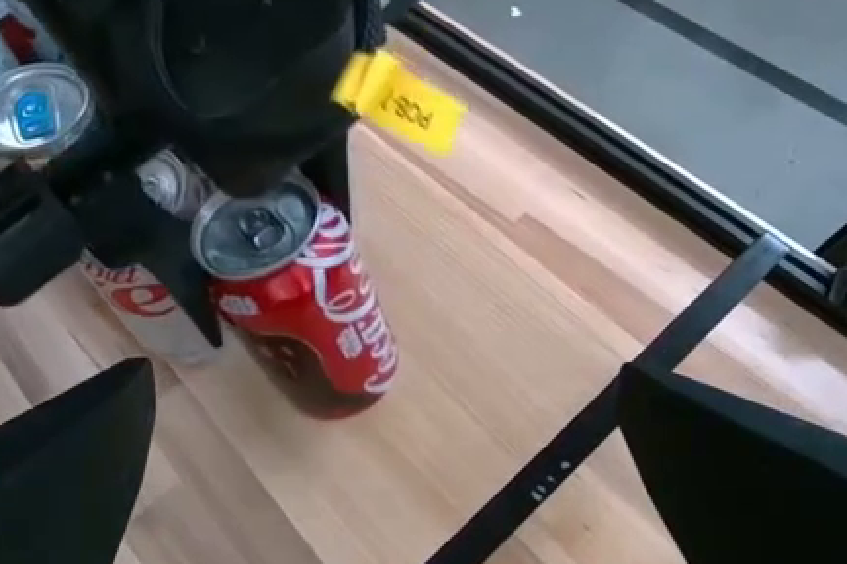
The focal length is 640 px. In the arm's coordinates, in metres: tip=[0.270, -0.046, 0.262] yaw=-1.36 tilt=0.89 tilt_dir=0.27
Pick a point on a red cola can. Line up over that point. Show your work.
Red cola can: at (276, 253)
Spot straight below the gripper: (401, 553)
Gap right in the picture ≈ -0.044 m
Gap up in the picture ≈ 0.088 m
Picture right, in the arm's axes = (cos(yaw), sin(yaw)) = (cos(-1.36), sin(-1.36)) = (0.209, -0.978)
Picture up, in the arm's axes = (-sin(yaw), cos(yaw)) = (0.978, 0.209)
Move = gap right * picture right + gap up * picture up = -0.044 * (0.209, -0.978) + 0.088 * (0.978, 0.209) = (0.077, 0.061) m
Target = tip + move = (0.270, -0.046) + (0.077, 0.061) = (0.347, 0.015) m
Length of the move = sqrt(0.077^2 + 0.061^2) = 0.098 m
Lined up already (within 0.02 m)? 0.098 >= 0.02, so no
